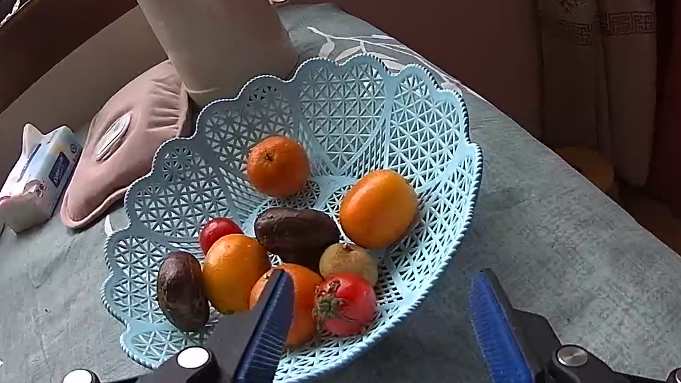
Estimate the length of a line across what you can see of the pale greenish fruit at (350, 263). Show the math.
Real size ~ 2.7 cm
Edge pixels: (321, 257), (378, 269)
Apparent size = sqrt((378 - 321)**2 + (269 - 257)**2) = 58 px
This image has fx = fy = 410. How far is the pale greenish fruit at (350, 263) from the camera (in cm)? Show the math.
Distance = focal length * real size / apparent size = 410 * 2.7 / 58 = 19.1 cm
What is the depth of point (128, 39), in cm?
51.2
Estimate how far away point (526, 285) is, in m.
0.18
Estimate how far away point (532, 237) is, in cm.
19.1
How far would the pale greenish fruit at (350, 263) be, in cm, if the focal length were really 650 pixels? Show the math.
Distance = focal length * real size / apparent size = 650 * 2.7 / 58 = 30.3 cm
